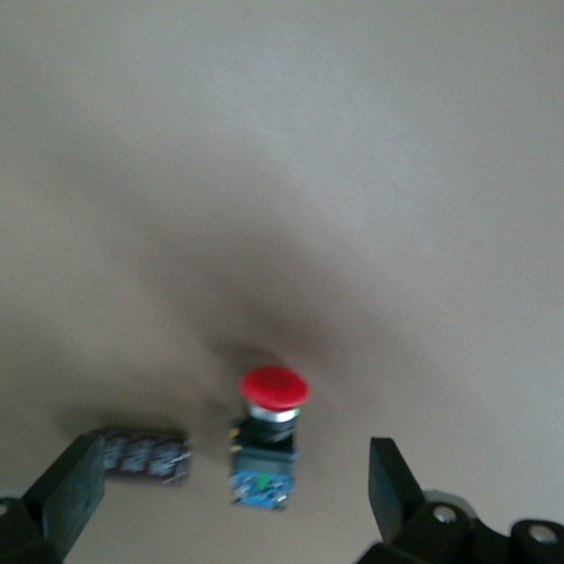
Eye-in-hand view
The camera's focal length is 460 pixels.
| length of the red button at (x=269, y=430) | 8.5 centimetres. |
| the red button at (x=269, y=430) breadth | 3.9 centimetres. |
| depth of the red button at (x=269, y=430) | 25.9 centimetres. |
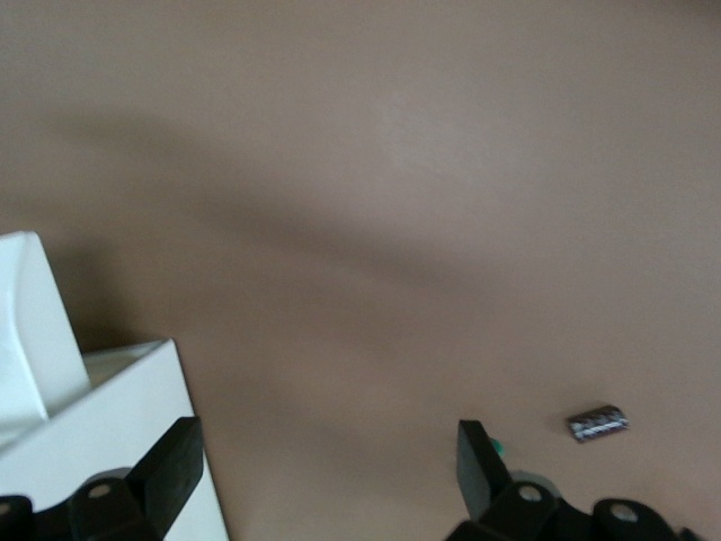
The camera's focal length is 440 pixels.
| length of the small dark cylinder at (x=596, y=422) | 6.9 centimetres. |
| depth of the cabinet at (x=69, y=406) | 39.5 centimetres. |
